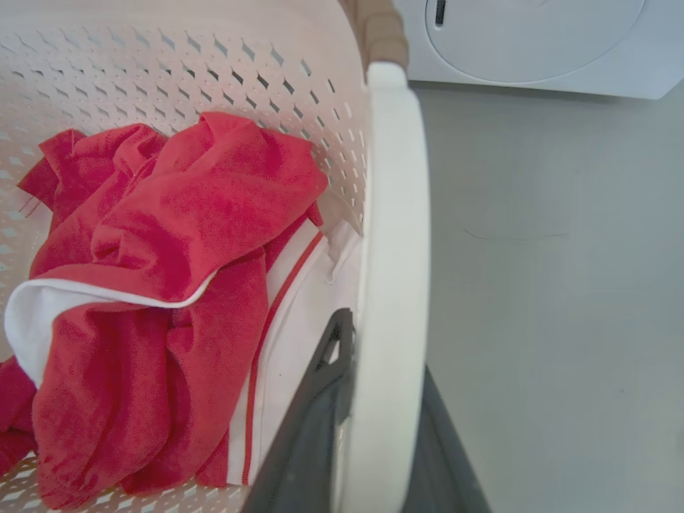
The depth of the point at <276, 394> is 19 centimeters.
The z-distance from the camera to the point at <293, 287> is 19 centimeters.
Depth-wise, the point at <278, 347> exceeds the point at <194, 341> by 3 centimeters.
